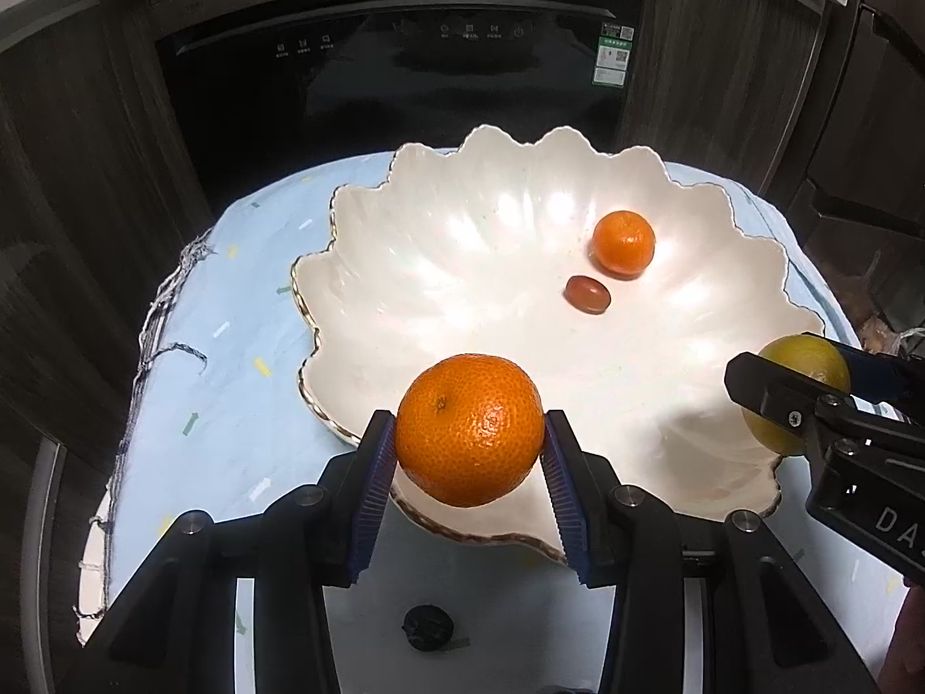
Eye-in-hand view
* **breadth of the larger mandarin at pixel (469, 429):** 4.1cm
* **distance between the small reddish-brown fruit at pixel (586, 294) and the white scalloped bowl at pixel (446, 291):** 8.7cm
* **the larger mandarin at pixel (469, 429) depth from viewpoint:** 9.8cm
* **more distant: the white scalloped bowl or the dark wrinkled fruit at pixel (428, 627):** the white scalloped bowl
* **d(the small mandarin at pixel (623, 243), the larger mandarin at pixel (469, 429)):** 19.2cm
